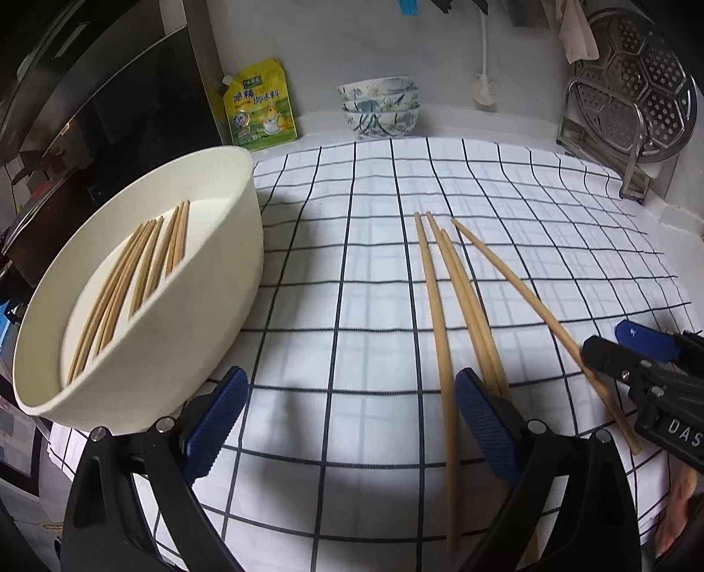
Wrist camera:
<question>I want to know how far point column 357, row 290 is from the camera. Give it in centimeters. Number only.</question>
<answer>18.3</answer>
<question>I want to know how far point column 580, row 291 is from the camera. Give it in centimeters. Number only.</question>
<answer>15.7</answer>
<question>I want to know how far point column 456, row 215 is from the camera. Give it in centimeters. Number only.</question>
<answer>22.7</answer>
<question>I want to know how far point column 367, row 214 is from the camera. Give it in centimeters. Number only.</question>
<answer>23.9</answer>
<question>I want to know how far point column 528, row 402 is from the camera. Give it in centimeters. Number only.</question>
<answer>11.8</answer>
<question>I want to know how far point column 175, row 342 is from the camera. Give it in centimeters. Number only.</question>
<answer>10.5</answer>
